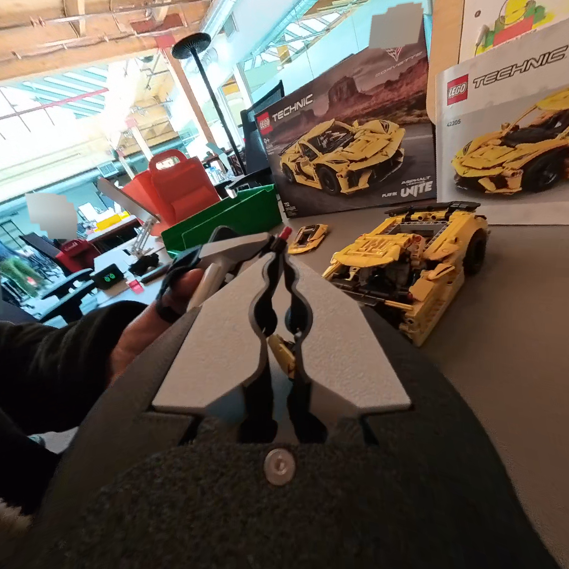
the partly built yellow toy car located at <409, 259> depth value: 25.9 centimetres
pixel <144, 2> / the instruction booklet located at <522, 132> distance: 631.4 centimetres
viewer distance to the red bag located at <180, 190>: 111.7 centimetres
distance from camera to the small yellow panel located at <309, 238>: 52.4 centimetres
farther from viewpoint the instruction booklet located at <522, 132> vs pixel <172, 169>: pixel <172, 169>
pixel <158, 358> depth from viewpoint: 7.6 centimetres
